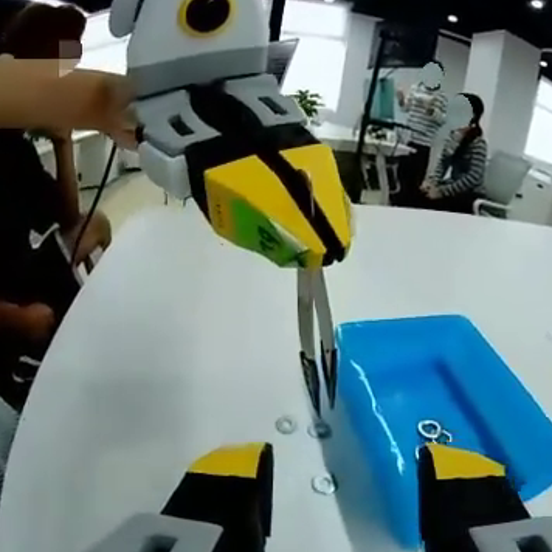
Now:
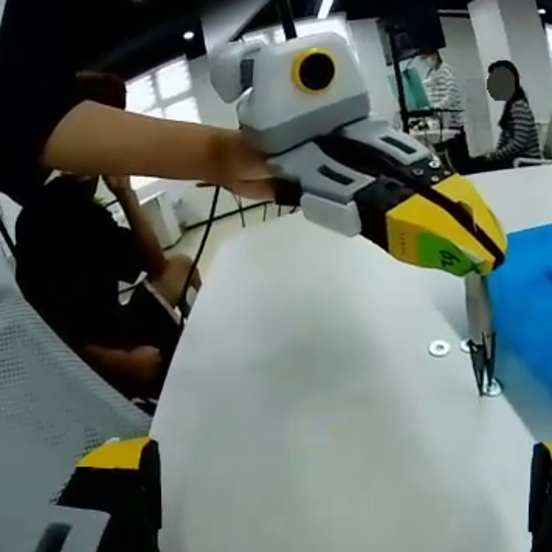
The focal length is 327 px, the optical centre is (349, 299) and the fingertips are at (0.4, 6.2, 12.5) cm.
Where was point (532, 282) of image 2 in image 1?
[416, 369]
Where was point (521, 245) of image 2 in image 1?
[413, 331]
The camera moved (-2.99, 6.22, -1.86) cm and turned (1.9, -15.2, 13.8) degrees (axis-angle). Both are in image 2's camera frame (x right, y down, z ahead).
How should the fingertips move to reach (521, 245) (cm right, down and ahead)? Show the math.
Same point in image 1: (413, 331)
Lens distortion: too large to triangulate
Estimated depth ≈ 26.0 cm
Right of the camera ≈ 15.3 cm
Down from the camera ≈ -4.8 cm
From the fingertips = (right, down, depth) - fingertips = (15.3, -4.8, 26.0) - (0.4, 6.2, 12.5) = (14.9, -11.0, 13.5) cm
Between the fingers? no
